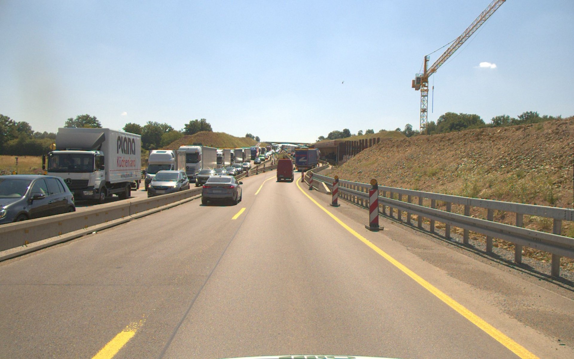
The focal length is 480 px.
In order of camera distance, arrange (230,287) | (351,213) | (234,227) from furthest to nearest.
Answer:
(351,213)
(234,227)
(230,287)

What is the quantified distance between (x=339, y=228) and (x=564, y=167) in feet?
37.1

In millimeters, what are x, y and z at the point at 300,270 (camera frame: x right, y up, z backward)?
(138, -1503, -8078)

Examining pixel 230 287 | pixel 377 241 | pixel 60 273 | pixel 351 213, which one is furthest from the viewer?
pixel 351 213

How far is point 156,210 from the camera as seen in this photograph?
758 inches

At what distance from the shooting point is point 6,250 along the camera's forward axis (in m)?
8.57

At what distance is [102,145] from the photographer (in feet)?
80.7

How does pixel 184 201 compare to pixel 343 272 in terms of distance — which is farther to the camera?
pixel 184 201

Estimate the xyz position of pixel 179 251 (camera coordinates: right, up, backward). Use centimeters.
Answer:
(-233, -148, -1006)

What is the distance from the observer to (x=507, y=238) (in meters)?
9.59

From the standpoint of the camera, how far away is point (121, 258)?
903 centimetres

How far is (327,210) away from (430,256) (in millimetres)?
11637

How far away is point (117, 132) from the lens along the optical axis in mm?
25670

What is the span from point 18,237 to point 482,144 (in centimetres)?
2913

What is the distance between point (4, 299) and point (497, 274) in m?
7.40

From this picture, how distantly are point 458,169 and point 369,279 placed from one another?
24.5m

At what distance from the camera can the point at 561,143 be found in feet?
74.4

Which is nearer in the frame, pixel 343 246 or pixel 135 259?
pixel 135 259

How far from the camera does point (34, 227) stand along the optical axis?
9.55 metres

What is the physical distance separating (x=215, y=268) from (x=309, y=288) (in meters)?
2.07

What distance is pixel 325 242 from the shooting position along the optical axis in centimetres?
1161

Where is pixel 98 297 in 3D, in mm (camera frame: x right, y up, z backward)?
(-2446, -1461, -6125)
